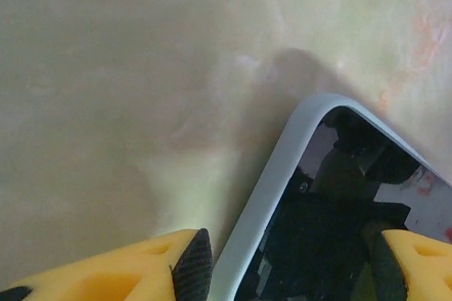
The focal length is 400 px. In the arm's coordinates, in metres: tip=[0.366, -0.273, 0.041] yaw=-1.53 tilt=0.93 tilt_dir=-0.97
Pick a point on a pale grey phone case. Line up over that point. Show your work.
Pale grey phone case: pixel (268, 192)
Where the gripper would land: (222, 200)
Offset right in the image ≈ 0.008 m
Offset up in the image ≈ 0.003 m
Image right, in the arm's axes = (cos(yaw), sin(yaw)) = (cos(-1.53), sin(-1.53)) = (0.041, -0.999)
Image up, in the arm's axes = (-sin(yaw), cos(yaw)) = (0.999, 0.041)
Move = offset right × image right + offset up × image up = 0.008 × (0.041, -0.999) + 0.003 × (0.999, 0.041) = (0.003, -0.008) m
Target = tip + move = (0.366, -0.273) + (0.003, -0.008) = (0.369, -0.281) m
Distance to move = √(0.003² + (-0.008)²) = 0.009 m
Lined up to begin with (within 0.02 m)? 0.009 < 0.02, so yes
